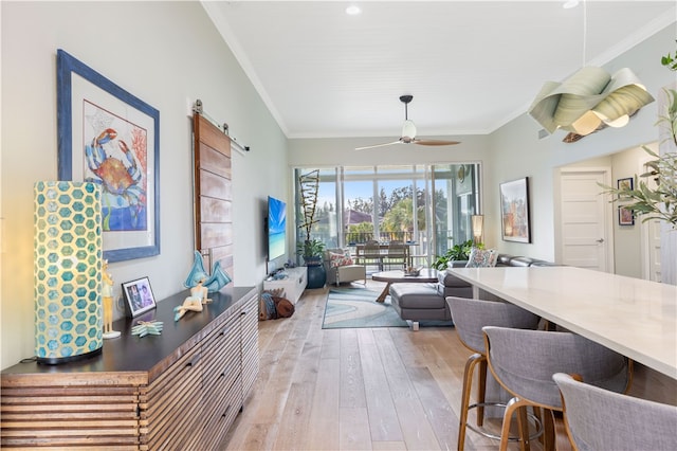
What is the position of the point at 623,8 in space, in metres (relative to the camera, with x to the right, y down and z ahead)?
(2.45, -1.86, 3.18)

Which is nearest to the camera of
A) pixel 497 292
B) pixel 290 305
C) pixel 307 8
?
pixel 497 292

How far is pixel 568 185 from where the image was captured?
19.0 feet

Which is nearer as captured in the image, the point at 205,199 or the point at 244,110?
the point at 205,199

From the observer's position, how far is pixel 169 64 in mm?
2309

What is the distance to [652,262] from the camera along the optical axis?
16.9ft

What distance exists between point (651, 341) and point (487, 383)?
1.37 m

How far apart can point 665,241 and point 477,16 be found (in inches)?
107

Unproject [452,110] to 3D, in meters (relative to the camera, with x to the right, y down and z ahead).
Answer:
(1.84, -1.86, 6.00)

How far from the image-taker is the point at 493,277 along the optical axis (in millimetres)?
2189

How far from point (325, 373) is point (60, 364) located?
2083 mm

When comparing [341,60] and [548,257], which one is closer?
[341,60]

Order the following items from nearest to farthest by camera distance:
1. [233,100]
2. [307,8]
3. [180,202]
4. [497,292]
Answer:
[497,292] < [180,202] < [307,8] < [233,100]

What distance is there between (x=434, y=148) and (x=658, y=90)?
4013 mm

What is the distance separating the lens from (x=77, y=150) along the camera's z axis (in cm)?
150

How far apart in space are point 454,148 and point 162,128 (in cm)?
614

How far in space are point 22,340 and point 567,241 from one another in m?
6.46

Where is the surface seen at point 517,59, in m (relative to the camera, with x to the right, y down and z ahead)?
(2.01, -1.85, 4.15)

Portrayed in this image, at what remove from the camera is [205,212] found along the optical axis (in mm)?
2760

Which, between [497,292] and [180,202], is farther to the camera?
[180,202]

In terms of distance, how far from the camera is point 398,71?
14.4 feet

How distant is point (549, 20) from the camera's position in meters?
3.34

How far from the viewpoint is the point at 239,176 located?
392cm
